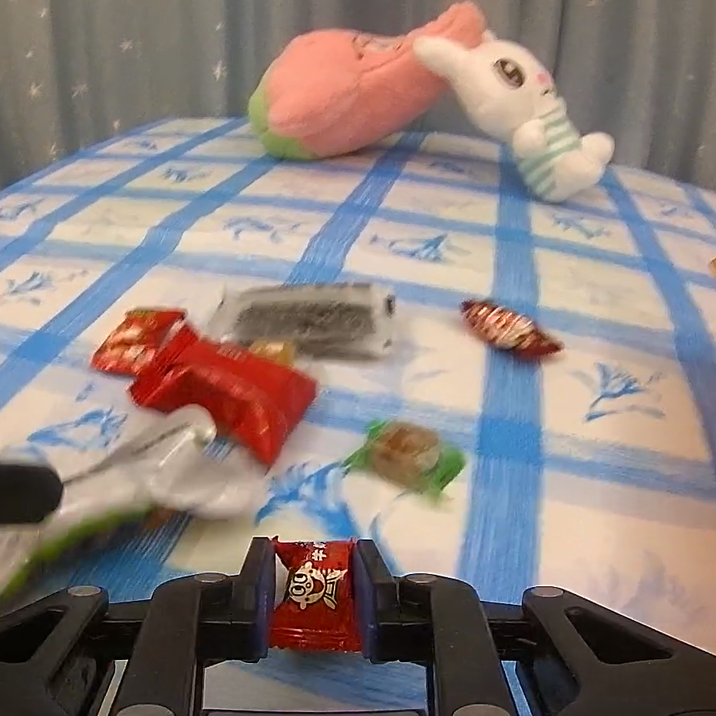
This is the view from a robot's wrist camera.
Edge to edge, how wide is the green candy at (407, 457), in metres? Something like 0.024 metres.
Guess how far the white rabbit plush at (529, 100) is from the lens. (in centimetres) That's 39.1 centimetres.
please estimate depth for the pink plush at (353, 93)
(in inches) Roughly 17.2 inches from the viewpoint.
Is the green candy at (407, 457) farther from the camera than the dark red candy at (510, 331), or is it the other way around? The dark red candy lies farther out.
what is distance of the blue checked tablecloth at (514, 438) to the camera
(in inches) I'd say 8.8 inches.
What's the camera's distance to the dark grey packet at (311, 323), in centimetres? 26.0 centimetres from the camera.
